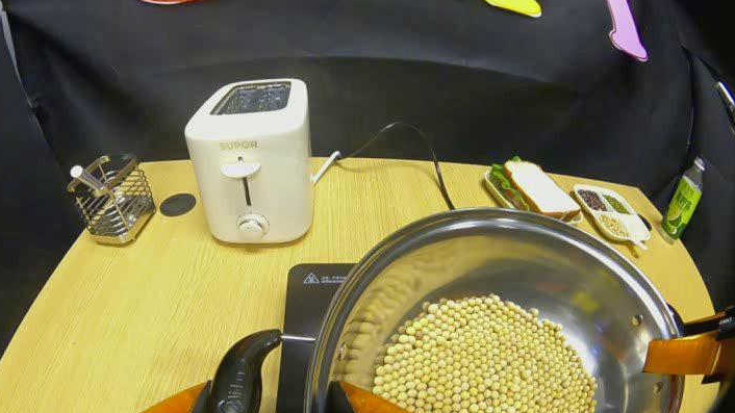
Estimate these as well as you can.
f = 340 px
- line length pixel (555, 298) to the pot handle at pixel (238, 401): 0.243m
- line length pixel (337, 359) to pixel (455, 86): 0.638m
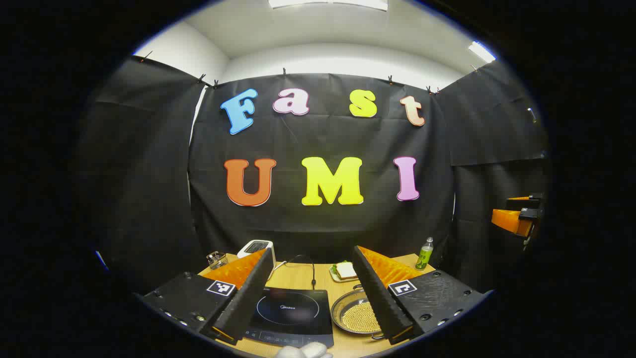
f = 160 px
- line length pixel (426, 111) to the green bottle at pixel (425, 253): 1.172m
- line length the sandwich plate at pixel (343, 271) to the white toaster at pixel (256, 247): 0.438m
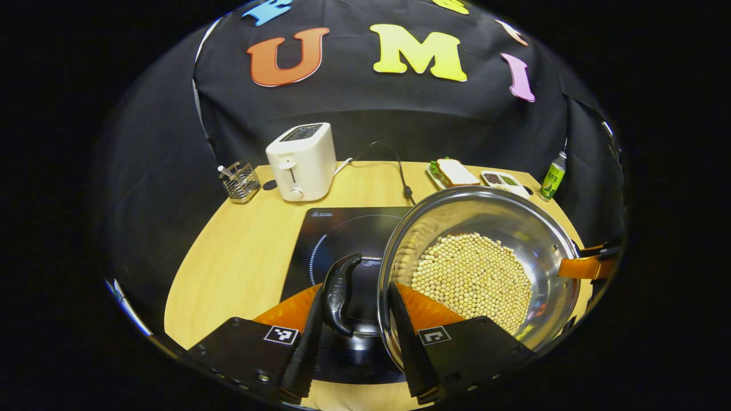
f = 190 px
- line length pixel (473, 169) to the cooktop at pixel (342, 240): 0.573m
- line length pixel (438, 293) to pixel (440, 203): 0.112m
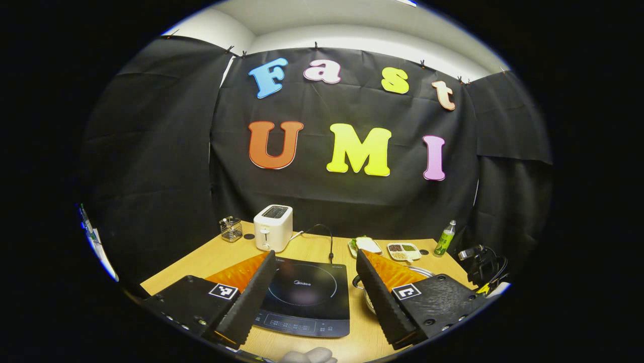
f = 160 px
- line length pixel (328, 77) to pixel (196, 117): 0.877m
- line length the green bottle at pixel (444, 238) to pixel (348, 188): 0.599m
